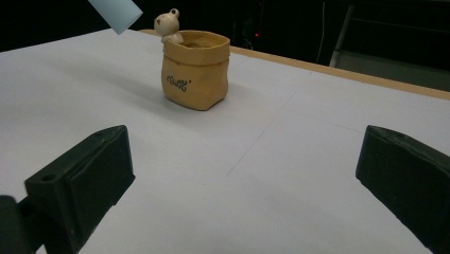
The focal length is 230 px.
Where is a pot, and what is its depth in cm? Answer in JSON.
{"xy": [195, 68], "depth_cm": 24.9}
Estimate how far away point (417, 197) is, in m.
0.064
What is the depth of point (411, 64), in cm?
134.8
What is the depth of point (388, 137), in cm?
7.3
